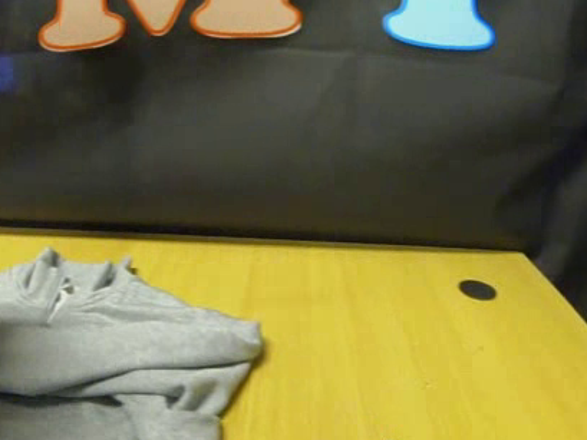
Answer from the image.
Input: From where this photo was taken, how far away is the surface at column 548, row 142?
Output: Seen from the camera, the surface at column 548, row 142 lies at a depth of 65.6 centimetres.
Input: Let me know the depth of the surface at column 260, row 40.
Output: In this image, the depth of the surface at column 260, row 40 is roughly 58.6 centimetres.
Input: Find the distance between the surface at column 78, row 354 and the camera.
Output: The surface at column 78, row 354 appears at a camera distance of 37.2 centimetres.
